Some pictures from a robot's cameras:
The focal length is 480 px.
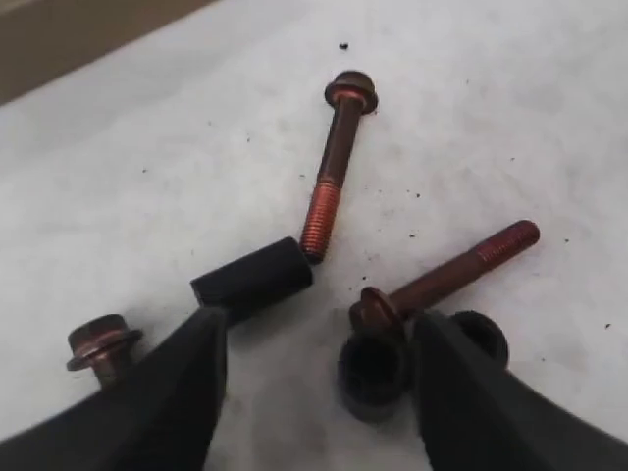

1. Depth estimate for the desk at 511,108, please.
About 0.201 m.
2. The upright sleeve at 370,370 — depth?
Somewhere near 0.135 m.
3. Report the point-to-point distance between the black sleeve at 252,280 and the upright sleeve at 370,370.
~0.042 m
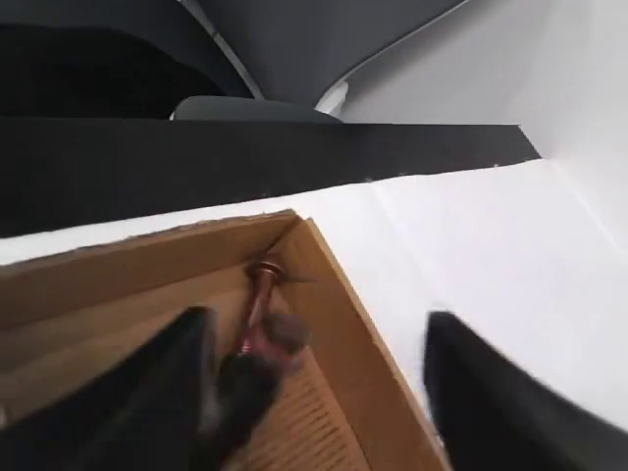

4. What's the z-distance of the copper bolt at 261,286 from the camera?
Depth: 0.254 m.
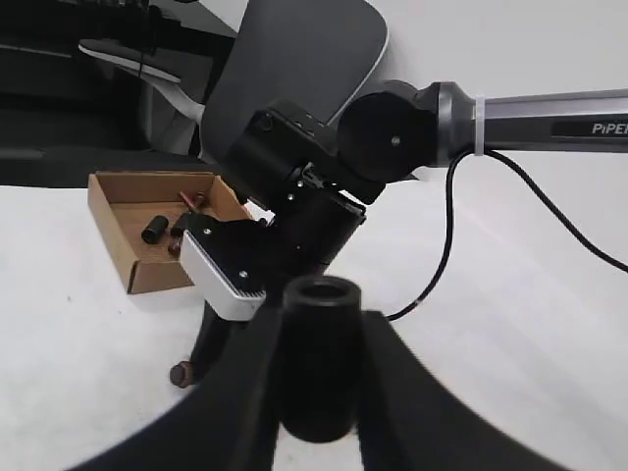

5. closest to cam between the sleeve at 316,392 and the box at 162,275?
The sleeve.
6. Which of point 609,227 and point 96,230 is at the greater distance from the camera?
Point 609,227 is more distant.
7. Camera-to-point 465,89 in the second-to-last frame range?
That's 0.723 m.
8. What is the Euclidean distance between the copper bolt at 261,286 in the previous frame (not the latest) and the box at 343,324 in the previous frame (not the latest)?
0.047 m
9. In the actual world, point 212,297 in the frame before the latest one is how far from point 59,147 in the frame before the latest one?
It comes to 0.110 m.
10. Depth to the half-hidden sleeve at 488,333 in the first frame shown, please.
Maybe 0.137 m.
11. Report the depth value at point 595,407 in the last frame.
About 0.559 m.
